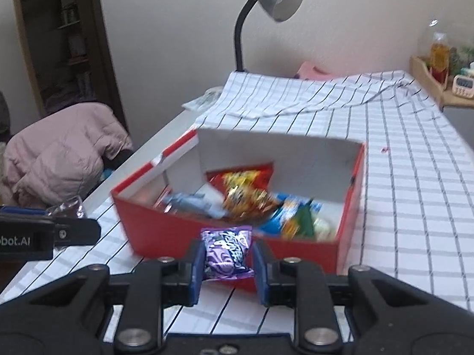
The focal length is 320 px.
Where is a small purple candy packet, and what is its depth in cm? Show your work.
Location: (226, 253)
Edge pixels: (226, 229), (229, 280)
Apparent span = sqrt((229 - 226)^2 + (280 - 229)^2) = 51 px
Physical span: about 2.5 cm
Distance from the camera = focal length * physical span / apparent span = 320 * 2.5 / 51 = 15.7 cm
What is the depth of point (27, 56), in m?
1.84
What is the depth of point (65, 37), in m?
3.05
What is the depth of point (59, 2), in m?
2.83
